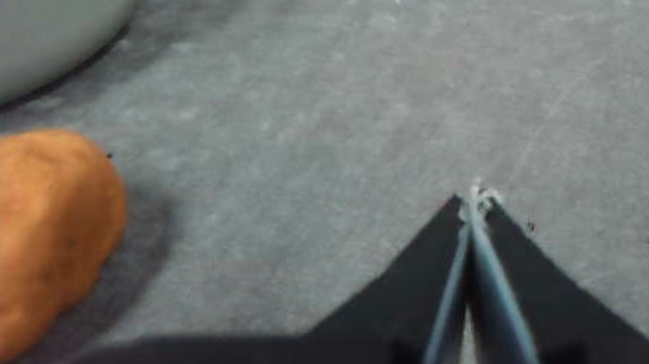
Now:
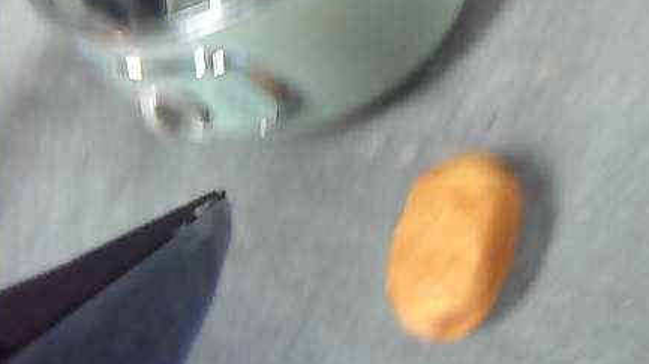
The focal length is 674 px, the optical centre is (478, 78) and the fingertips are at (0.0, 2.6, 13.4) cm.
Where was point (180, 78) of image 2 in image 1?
out of view
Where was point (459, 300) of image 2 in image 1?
out of view
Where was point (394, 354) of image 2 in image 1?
out of view
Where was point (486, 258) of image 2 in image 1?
[56, 214]
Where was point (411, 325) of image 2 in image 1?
out of view
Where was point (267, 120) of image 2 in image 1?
out of view
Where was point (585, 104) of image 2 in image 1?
[233, 142]
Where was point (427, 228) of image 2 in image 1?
out of view
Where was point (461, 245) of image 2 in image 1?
[22, 191]
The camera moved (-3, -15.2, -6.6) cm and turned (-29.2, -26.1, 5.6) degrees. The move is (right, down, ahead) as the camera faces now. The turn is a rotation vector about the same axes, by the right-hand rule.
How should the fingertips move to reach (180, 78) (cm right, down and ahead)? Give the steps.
Same point in image 1: out of view, so can't triangulate
Estimated depth ≈ 34.1 cm
Right of the camera = (x − centre x) × depth ÷ focal length = (180 − 478) × 34.1 ÷ 674 = -15.1 cm
Down from the camera = (y − centre y) × depth ÷ focal length = (78 − 78) × 34.1 ÷ 674 = 0.0 cm
Offset = (right, down, depth) − fingertips = (-15.1, 0.0, 34.1) − (0.0, 2.6, 13.4) = (-15.1, -2.6, 20.7) cm
Would the fingertips close on that exact spot? no
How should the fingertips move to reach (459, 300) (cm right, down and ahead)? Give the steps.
Same point in image 1: out of view, so can't triangulate
Estimated depth ≈ 30.9 cm
Right of the camera = (x − centre x) × depth ÷ focal length = (459 − 478) × 30.9 ÷ 674 = -0.9 cm
Down from the camera = (y − centre y) × depth ÷ focal length = (300 − 78) × 30.9 ÷ 674 = 10.2 cm
Offset = (right, down, depth) − fingertips = (-0.9, 10.2, 30.9) − (0.0, 2.6, 13.4) = (-0.9, 7.6, 17.5) cm
Would the fingertips close on that exact spot? no
